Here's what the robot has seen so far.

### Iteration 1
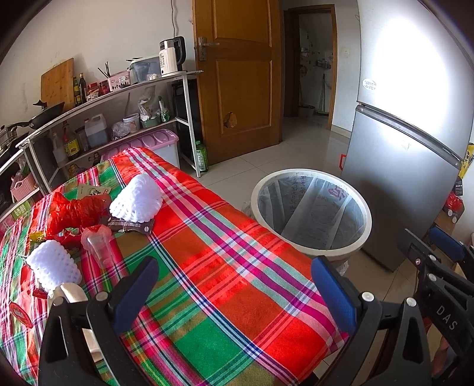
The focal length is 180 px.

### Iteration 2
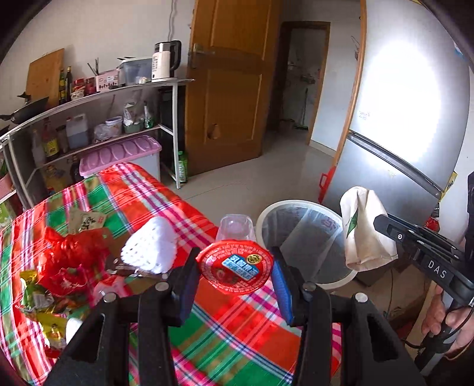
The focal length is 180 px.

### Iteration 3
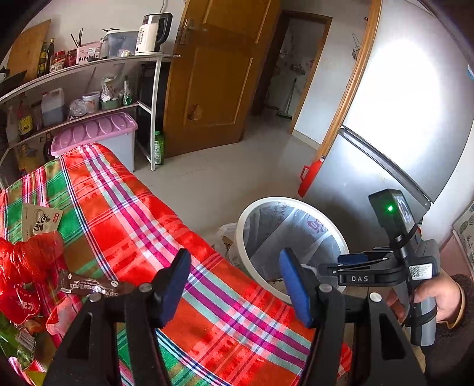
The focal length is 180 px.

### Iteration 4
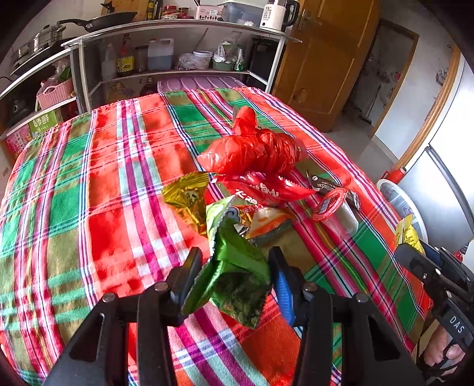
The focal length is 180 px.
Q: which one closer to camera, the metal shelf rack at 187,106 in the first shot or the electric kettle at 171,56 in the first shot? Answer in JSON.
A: {"result": "electric kettle"}
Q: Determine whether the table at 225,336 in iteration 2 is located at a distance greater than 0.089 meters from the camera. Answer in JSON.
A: {"result": true}
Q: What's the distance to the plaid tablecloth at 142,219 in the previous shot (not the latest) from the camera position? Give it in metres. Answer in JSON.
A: {"result_m": 0.208}
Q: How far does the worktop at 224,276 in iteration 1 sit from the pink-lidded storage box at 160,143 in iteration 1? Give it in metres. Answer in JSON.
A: {"result_m": 1.047}
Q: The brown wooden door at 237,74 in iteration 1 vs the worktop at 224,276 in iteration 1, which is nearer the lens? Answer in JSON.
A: {"result": "worktop"}
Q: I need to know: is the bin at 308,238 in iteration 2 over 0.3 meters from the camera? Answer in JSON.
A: {"result": true}
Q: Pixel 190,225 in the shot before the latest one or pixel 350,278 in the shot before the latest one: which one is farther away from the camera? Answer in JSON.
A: {"result": "pixel 190,225 in the shot before the latest one"}
